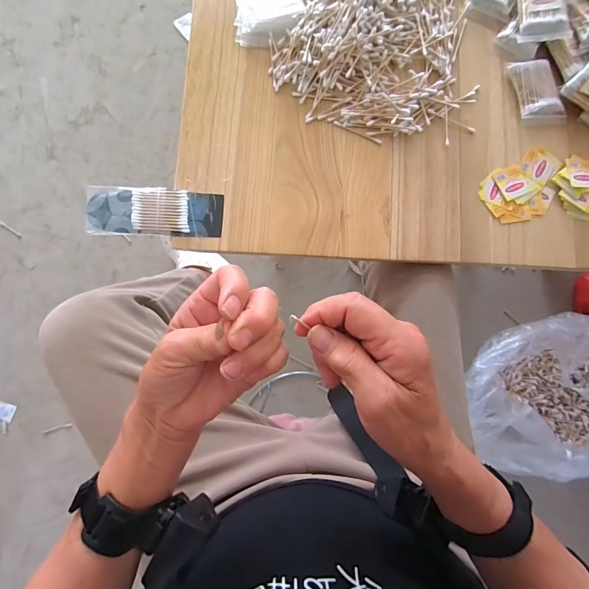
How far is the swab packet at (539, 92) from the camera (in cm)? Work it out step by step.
Edges: (526, 61), (546, 125)
Actual size ~ 9.2 cm
Size in the image = sqrt((546 - 526)**2 + (125 - 61)**2) = 67 px
Focal length ~ 330 px
Depth = focal length * actual size / size in the image = 330 * 9.2 / 67 = 45.3 cm
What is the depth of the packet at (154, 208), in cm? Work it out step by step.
Edges: (86, 209), (223, 214)
Actual size ~ 18.3 cm
Size in the image = sqrt((223 - 86)**2 + (214 - 209)**2) = 137 px
Depth = focal length * actual size / size in the image = 330 * 18.3 / 137 = 44.1 cm
